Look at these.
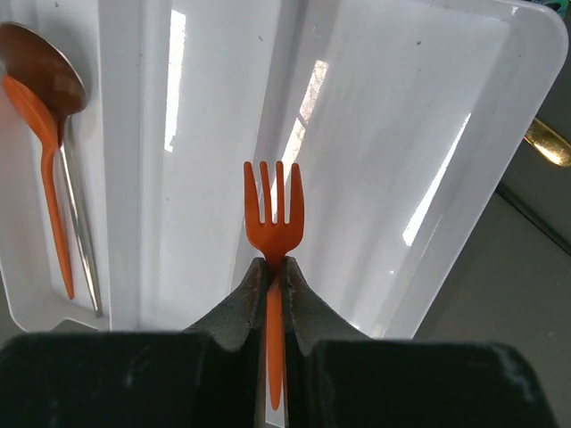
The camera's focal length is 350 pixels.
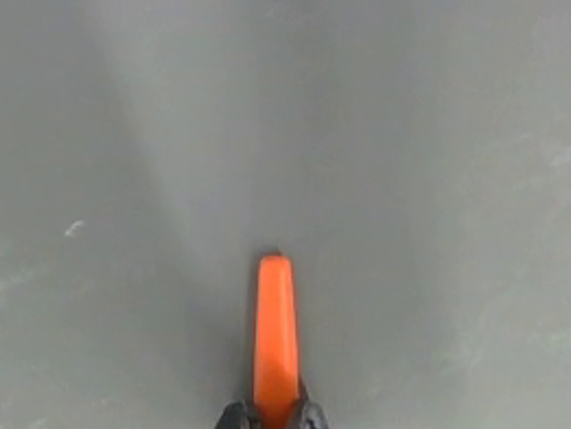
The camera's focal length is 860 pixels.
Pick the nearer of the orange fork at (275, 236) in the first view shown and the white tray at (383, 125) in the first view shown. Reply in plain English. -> The orange fork is in front.
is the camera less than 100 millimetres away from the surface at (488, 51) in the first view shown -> No.
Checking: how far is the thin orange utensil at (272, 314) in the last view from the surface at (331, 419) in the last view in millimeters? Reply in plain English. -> That's roughly 25 millimetres.
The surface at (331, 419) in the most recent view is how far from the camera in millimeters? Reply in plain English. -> 145 millimetres, roughly.
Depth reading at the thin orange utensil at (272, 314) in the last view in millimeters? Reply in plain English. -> 133 millimetres.
